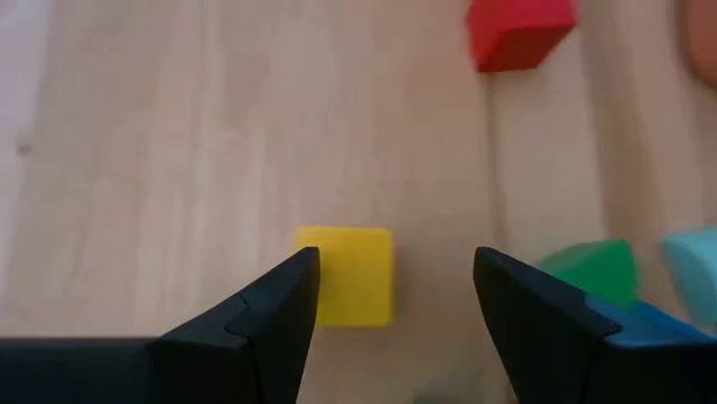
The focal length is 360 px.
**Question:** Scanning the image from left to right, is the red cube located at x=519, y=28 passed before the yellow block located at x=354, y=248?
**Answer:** no

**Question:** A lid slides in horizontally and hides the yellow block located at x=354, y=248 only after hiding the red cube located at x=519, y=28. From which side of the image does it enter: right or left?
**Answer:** right

